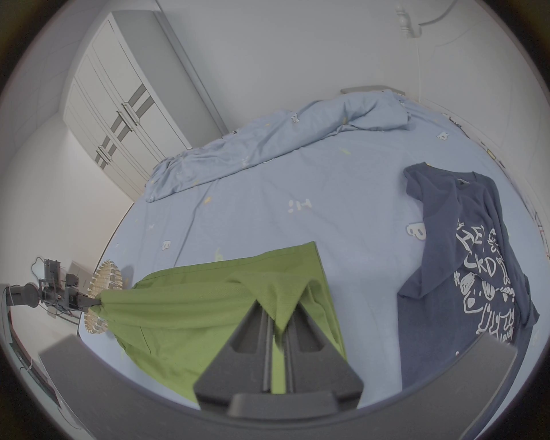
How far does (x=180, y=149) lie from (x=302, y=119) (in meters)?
1.07

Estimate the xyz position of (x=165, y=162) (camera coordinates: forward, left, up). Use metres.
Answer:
(0.836, 0.746, 0.395)

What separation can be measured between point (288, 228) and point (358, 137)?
1.262 ft

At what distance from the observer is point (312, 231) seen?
25.5cm

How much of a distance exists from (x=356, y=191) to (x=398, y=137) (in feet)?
0.97

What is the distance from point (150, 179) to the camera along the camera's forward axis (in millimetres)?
807

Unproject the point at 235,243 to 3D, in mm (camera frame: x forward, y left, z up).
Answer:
(296, 79, -49)

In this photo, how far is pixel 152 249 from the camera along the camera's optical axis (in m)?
0.40

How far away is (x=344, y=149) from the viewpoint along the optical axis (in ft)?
1.23

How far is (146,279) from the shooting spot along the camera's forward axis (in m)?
0.30

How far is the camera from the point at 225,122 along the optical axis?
1.31 meters

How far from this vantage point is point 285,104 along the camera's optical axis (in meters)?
1.14

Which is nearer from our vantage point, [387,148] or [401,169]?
[401,169]

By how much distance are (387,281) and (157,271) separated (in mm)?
482

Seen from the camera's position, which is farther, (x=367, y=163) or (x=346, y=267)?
(x=367, y=163)

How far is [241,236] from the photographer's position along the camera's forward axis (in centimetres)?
30.3

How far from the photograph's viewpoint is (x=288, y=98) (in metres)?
1.09

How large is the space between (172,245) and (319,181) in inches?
16.93

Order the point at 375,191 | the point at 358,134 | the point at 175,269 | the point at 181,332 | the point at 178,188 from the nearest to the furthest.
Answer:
the point at 181,332 < the point at 375,191 < the point at 175,269 < the point at 358,134 < the point at 178,188

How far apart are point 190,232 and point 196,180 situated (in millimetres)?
292

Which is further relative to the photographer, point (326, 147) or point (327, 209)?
point (326, 147)

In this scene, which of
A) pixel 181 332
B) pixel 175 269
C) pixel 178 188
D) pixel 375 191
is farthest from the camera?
pixel 178 188

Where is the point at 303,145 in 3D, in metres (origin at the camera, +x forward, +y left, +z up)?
(0.455, -0.098, 0.247)
